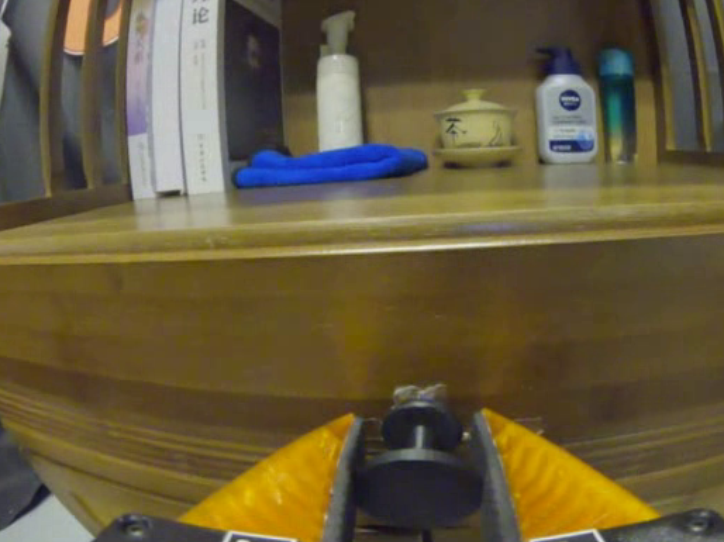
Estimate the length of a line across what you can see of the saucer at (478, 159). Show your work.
True size ≈ 7.0 cm
Edges: (438, 158), (516, 155)
Size in pixels = √((516 − 438)² + (158 − 155)²) = 78 px
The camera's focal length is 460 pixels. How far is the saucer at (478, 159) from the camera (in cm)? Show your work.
Distance = focal length × true size / size in pixels = 460 × 7.0 / 78 = 41.3 cm
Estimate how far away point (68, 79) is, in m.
0.25
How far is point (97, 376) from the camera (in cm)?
14.8
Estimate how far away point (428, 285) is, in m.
0.13
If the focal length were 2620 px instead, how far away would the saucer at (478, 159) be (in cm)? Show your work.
Distance = focal length × true size / size in pixels = 2620 × 7.0 / 78 = 235.1 cm
